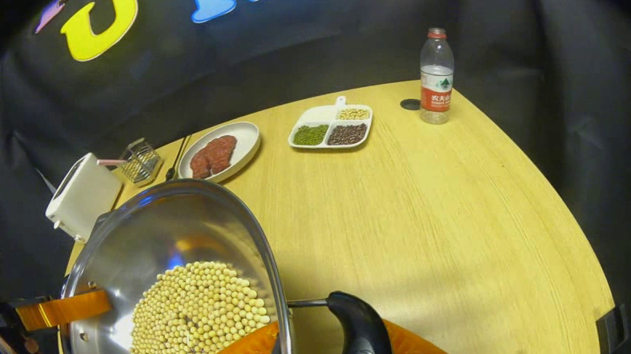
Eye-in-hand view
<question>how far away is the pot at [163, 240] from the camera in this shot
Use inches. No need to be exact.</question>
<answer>9 in</answer>
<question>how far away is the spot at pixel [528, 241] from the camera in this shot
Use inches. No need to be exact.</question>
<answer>9 in</answer>
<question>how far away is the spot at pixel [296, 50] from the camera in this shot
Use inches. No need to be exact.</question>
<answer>24 in</answer>
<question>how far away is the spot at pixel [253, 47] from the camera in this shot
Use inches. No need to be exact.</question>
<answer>24 in</answer>
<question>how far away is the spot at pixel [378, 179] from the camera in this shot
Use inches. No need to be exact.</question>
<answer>16 in</answer>
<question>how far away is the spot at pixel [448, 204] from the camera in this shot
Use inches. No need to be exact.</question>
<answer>13 in</answer>
